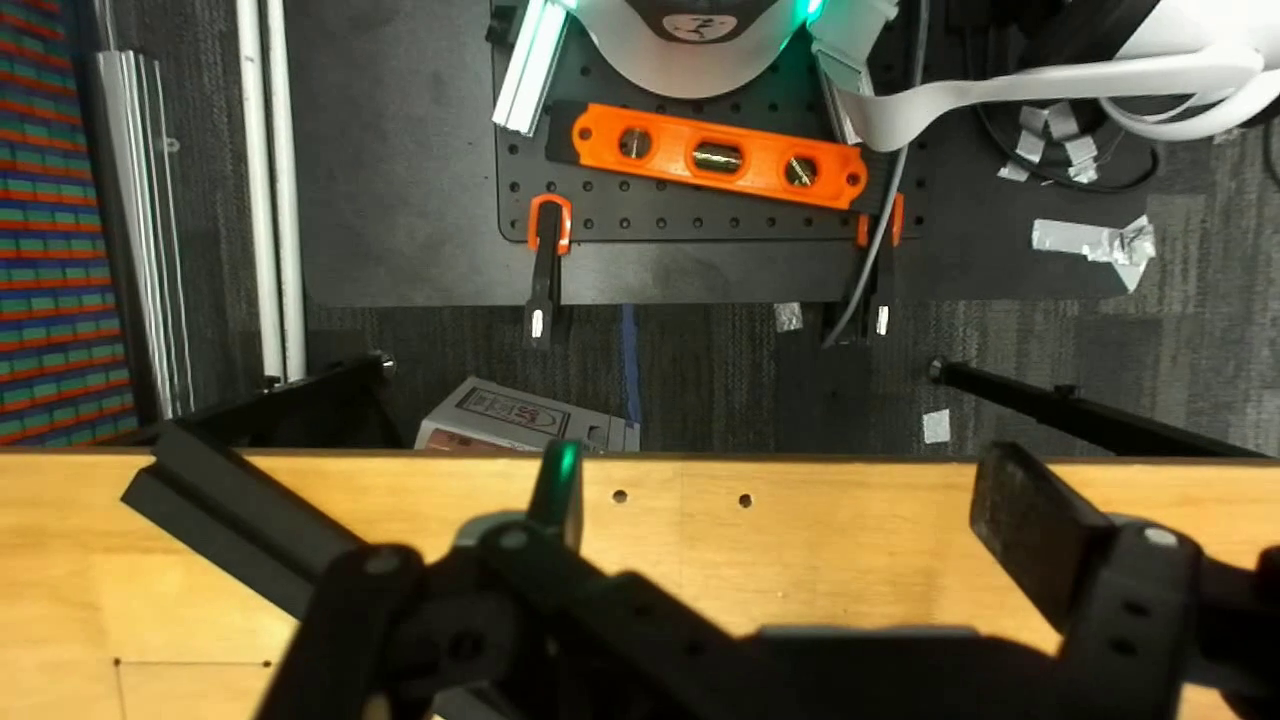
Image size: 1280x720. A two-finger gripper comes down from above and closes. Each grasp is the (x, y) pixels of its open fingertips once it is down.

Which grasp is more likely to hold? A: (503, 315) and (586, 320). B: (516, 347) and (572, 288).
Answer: A

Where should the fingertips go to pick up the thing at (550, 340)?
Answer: [[521, 270], [575, 272]]

